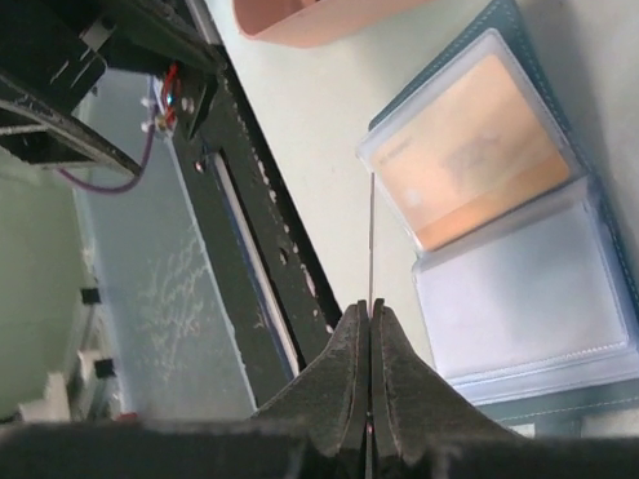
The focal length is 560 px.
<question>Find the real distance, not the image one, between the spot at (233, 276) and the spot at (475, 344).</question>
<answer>The spot at (233, 276) and the spot at (475, 344) sit about 26.2 centimetres from each other.</answer>
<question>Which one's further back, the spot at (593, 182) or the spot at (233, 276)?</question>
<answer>Of the two, the spot at (593, 182) and the spot at (233, 276), the farther is the spot at (233, 276).</answer>
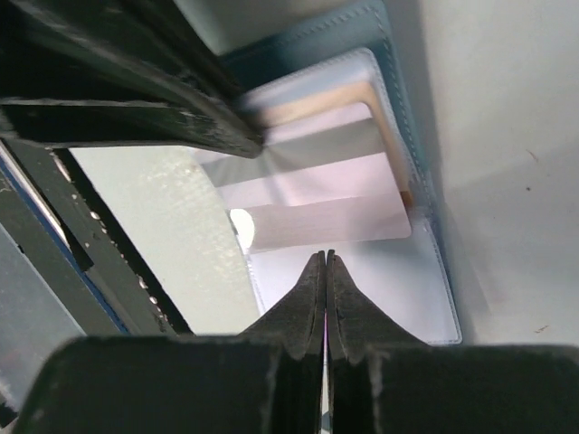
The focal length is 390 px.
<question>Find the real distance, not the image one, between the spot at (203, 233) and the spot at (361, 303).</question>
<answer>The spot at (203, 233) and the spot at (361, 303) sit about 14.2 centimetres from each other.</answer>
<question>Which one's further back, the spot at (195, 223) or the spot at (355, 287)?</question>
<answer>Of the two, the spot at (195, 223) and the spot at (355, 287), the farther is the spot at (195, 223).</answer>
